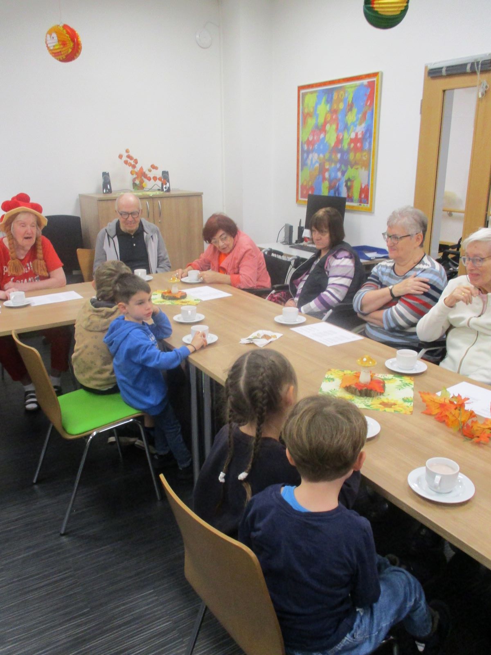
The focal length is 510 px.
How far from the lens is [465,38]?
3.65m

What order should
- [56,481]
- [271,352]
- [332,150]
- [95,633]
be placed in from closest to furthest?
[271,352]
[95,633]
[56,481]
[332,150]

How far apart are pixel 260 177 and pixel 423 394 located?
4.68 metres

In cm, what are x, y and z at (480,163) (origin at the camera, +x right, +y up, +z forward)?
(169, 118, 366)

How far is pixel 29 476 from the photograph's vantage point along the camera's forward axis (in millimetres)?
2537

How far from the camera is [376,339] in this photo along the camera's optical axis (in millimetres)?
2619

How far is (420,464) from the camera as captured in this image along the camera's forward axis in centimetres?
130

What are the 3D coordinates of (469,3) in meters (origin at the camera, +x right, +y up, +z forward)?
(1.57, 2.27, 3.58)

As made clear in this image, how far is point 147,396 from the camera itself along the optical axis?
2.21 meters

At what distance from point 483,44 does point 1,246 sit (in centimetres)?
350

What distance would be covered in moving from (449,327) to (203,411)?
1152 mm

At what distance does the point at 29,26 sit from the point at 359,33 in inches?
117

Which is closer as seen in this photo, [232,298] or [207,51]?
[232,298]

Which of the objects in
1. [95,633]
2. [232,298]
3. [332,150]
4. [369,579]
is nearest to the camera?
[369,579]

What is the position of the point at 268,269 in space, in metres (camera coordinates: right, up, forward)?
(0.18, 0.45, 3.92)

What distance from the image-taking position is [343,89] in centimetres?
472

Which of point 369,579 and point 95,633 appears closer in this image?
point 369,579

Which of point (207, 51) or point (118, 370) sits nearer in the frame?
point (118, 370)

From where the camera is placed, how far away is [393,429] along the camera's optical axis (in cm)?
147

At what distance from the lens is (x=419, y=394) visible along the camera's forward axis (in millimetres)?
1688

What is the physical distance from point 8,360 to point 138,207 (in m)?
1.35

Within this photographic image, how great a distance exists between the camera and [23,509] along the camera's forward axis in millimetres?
2299

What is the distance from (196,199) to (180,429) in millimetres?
3411
